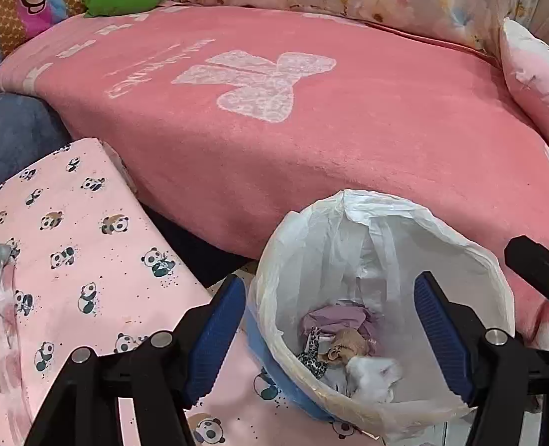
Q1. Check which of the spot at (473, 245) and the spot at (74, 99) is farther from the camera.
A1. the spot at (74, 99)

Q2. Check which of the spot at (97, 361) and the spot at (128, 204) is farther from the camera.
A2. the spot at (128, 204)

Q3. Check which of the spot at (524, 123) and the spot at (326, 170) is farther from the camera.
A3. the spot at (524, 123)

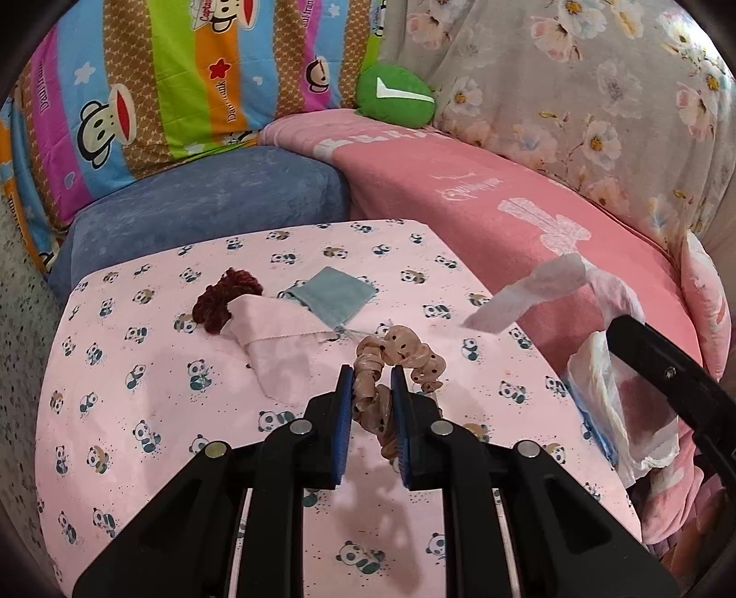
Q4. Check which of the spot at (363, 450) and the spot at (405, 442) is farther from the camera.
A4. the spot at (363, 450)

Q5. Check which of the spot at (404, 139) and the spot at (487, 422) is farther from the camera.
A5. the spot at (404, 139)

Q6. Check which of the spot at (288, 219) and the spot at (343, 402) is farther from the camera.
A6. the spot at (288, 219)

